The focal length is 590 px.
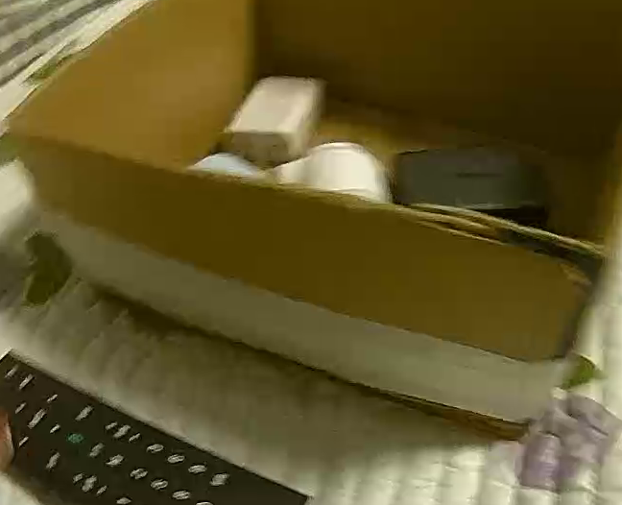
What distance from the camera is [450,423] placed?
21.5cm

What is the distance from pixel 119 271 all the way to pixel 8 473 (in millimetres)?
94

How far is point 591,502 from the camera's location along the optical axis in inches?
6.78

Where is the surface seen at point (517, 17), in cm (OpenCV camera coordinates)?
(9.6, -12.3, 27.0)

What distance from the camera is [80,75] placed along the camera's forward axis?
237 mm

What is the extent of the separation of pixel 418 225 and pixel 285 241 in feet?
0.139

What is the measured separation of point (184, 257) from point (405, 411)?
0.336 feet

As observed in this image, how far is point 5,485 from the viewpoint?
203 millimetres

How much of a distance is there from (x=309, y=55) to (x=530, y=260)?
0.250 m

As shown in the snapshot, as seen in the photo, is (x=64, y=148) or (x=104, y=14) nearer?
(x=64, y=148)

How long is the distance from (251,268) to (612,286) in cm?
15.8

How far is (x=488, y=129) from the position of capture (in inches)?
12.72

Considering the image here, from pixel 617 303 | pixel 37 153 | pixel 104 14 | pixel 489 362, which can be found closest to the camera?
pixel 489 362

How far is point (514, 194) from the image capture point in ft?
0.803

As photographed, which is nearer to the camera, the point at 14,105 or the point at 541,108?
the point at 541,108

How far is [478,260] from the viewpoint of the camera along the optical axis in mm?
144

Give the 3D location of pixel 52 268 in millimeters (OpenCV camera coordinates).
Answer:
(-133, 1, 285)

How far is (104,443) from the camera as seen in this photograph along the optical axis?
204 mm

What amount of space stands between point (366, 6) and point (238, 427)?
22.6 cm

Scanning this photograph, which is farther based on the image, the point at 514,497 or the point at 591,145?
the point at 591,145

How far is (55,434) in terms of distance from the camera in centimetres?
20.4

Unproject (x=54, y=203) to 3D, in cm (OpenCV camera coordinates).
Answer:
(-10.2, -2.5, 22.2)

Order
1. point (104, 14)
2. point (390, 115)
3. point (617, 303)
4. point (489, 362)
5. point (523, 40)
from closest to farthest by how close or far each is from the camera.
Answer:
point (489, 362) < point (617, 303) < point (523, 40) < point (390, 115) < point (104, 14)
